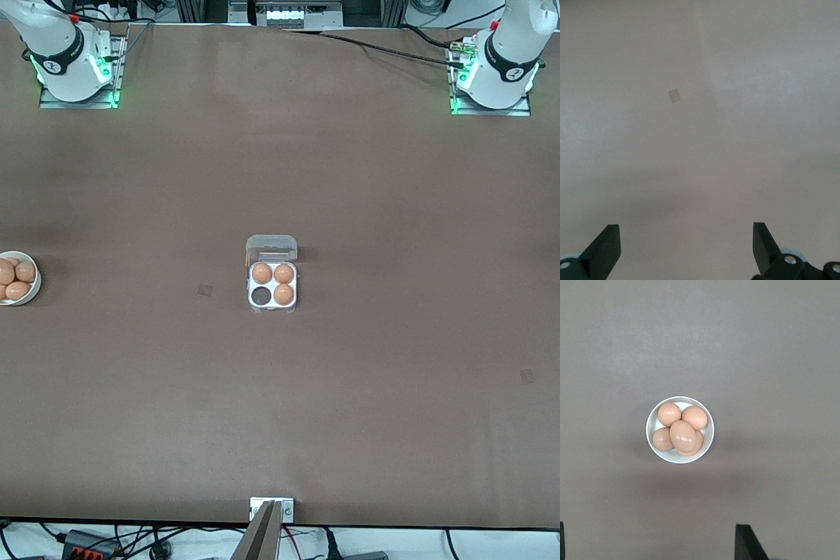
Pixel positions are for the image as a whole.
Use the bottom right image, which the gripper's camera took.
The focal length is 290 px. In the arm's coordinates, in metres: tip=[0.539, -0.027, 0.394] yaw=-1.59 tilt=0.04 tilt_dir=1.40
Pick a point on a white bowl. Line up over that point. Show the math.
White bowl: at (680, 458)
Going straight down, the gripper lands at: (670, 437)
Error right in the picture ≈ 0.016 m
Error up in the picture ≈ -0.041 m
Picture right, in the arm's axes = (cos(yaw), sin(yaw)) = (cos(-1.59), sin(-1.59)) = (-0.019, -1.000)
Picture up, in the arm's axes = (-sin(yaw), cos(yaw)) = (1.000, -0.019)
Move = error right * picture right + error up * picture up = 0.016 * (-0.019, -1.000) + (-0.041) * (1.000, -0.019) = (-0.041, -0.015) m
Goal = tip + move = (0.539, -0.027) + (-0.041, -0.015) = (0.498, -0.042) m
Length of the move = sqrt((-0.041)^2 + (-0.015)^2) = 0.044 m
Lined up before moving (within 0.02 m)? 0.044 >= 0.02, so no
